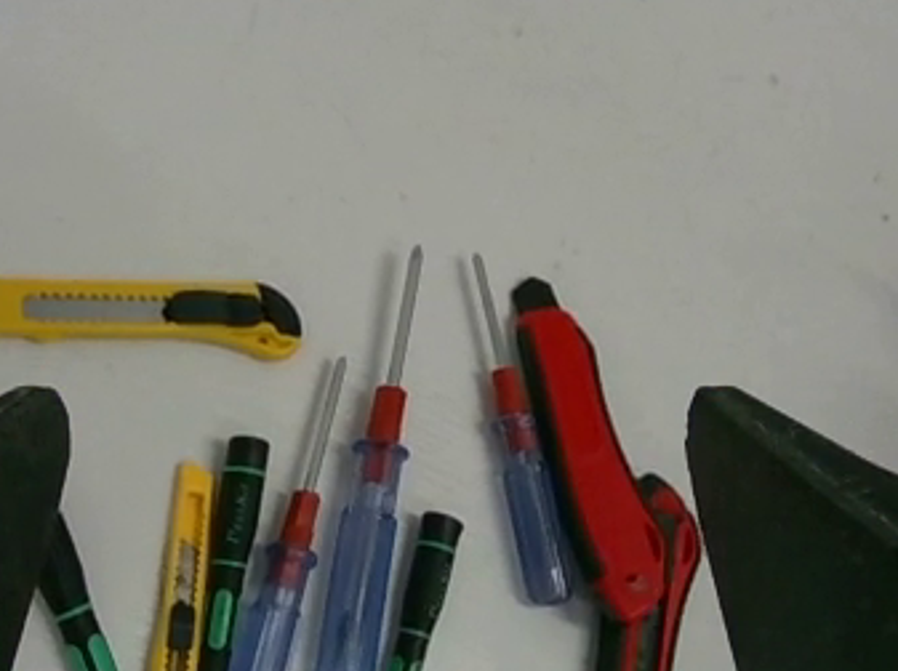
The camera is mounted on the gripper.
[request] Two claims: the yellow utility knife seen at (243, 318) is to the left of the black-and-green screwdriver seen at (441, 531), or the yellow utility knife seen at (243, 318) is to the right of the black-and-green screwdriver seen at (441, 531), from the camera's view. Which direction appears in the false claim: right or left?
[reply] Right
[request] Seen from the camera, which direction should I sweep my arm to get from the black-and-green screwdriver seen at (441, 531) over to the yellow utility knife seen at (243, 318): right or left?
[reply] Left
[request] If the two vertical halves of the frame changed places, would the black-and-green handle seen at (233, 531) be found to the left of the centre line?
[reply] No
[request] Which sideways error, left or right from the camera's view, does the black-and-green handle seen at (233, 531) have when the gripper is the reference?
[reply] Left
